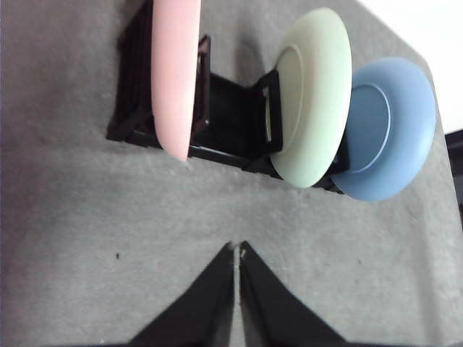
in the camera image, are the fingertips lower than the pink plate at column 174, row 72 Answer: Yes
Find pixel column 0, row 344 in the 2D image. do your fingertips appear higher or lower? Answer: Higher
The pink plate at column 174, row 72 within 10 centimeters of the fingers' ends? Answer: No
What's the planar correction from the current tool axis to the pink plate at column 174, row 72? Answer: Left: 4.2 centimeters, then up: 5.8 centimeters
